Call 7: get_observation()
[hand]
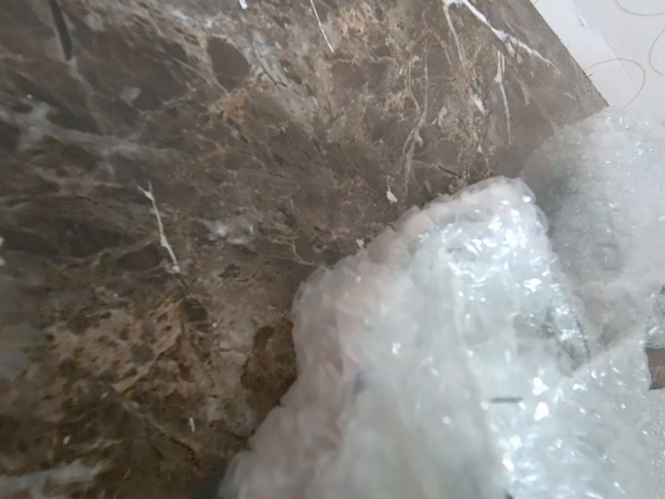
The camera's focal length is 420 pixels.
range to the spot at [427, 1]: 0.25 m
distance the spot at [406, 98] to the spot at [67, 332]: 0.17 m
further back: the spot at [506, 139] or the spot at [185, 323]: The spot at [506, 139]
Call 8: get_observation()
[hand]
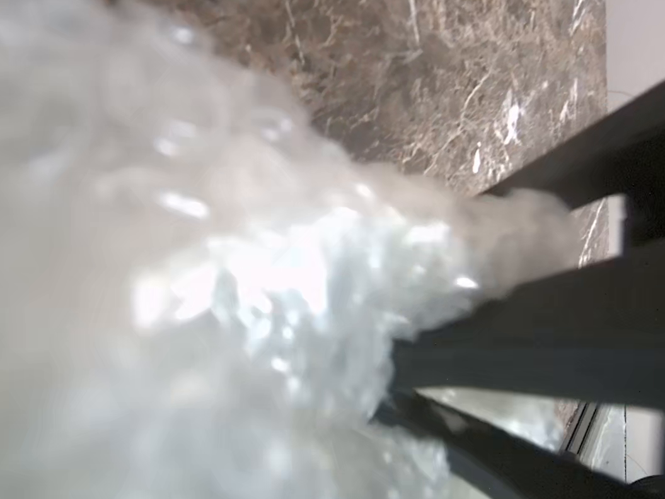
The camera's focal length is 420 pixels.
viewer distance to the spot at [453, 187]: 0.20 m
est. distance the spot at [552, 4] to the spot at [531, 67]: 0.05 m
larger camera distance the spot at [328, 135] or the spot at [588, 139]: The spot at [328, 135]
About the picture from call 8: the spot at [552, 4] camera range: 0.27 m
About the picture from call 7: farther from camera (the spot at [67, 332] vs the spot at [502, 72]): The spot at [502, 72]
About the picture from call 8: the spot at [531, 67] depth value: 0.25 m
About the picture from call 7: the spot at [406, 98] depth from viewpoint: 0.21 m
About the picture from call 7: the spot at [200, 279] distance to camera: 0.13 m
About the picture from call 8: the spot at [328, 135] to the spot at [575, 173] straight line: 0.08 m
